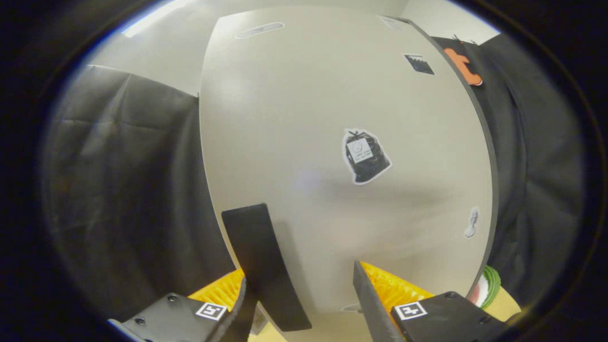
Q: Calculate the distance from the spot at 317,169 to the spot at 393,241.
(a) 103 mm (b) 216 mm
A: a
Q: Report the depth value at the spot at 338,213.
(a) 147 mm (b) 226 mm
A: a
Q: is the spot at 362,152 further away than 100 mm from cam
(a) No (b) Yes
A: b
Q: What's the distance to the spot at 393,241 from the camera position?
(a) 143 mm (b) 85 mm
A: a
Q: Camera-to-spot at 326,218 range?
(a) 237 mm (b) 147 mm (c) 91 mm
A: b
Q: Quick one: depth of the spot at 362,162?
(a) 296 mm (b) 154 mm
A: b
Q: Give the depth of the spot at 320,245 relative to the camera.
(a) 143 mm (b) 85 mm (c) 408 mm (d) 242 mm
A: a
